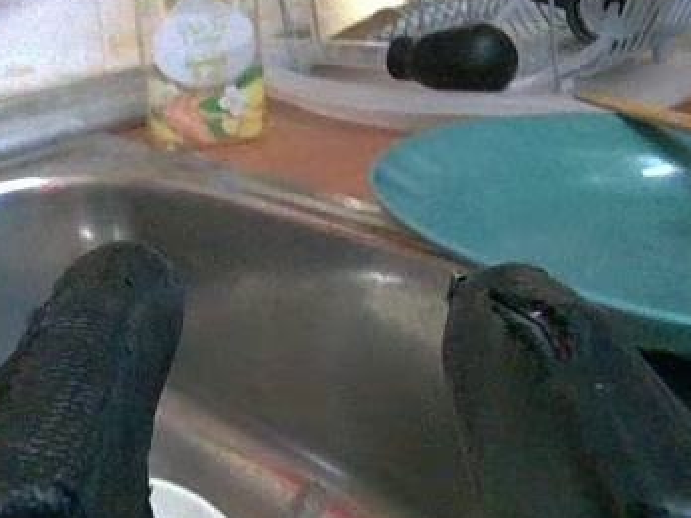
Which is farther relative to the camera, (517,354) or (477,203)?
(477,203)

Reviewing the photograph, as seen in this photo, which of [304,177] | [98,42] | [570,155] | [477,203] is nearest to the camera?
[477,203]

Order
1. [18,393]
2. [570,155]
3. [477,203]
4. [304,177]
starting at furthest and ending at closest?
[304,177]
[570,155]
[477,203]
[18,393]

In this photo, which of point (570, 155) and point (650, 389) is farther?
point (570, 155)

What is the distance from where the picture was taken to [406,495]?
393 millimetres

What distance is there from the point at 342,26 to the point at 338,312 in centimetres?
29.0

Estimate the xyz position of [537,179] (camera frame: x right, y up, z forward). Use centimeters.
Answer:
(8.4, 3.6, 37.2)

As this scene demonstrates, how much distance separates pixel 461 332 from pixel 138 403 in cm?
4.2

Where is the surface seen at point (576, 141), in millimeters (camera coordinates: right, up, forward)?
(108, 56, 396)

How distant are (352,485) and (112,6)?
1.226 ft

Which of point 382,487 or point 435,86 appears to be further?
point 435,86

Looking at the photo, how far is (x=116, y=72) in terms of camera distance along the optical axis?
562 millimetres

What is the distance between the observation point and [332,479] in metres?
0.414

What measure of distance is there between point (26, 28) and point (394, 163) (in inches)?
12.76

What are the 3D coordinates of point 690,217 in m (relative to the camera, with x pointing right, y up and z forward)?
(0.143, 0.018, 0.358)

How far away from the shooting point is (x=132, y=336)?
3.01 inches

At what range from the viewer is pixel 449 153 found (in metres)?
0.355

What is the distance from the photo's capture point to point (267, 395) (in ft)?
1.414

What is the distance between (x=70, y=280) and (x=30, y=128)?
44.7 centimetres

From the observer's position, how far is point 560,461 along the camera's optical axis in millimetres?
73

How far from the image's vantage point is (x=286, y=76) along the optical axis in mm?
575

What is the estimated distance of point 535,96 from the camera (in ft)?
1.605

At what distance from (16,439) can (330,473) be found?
14.45 inches
